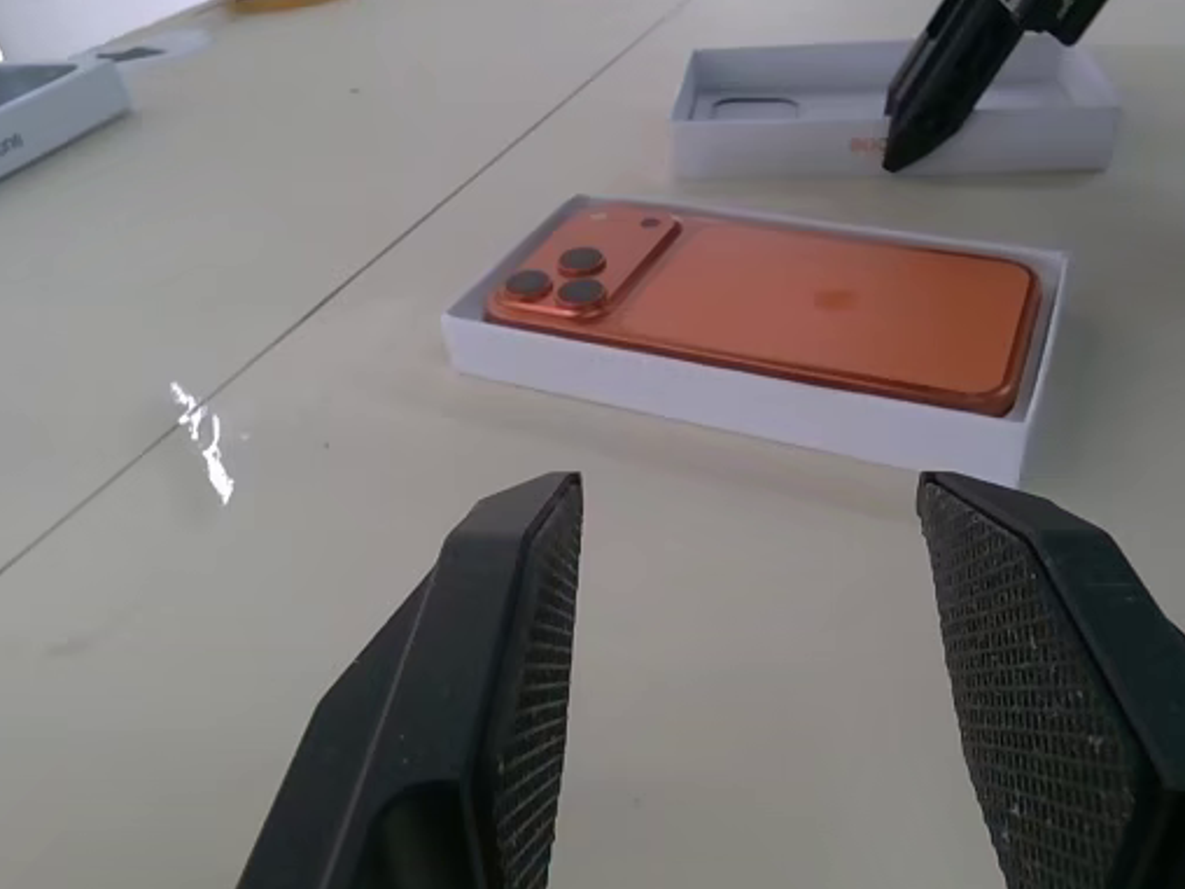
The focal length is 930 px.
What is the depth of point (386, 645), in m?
0.070
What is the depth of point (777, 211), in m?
0.363
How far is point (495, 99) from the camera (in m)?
0.490
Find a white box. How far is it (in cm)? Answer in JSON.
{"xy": [885, 430], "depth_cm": 23.8}
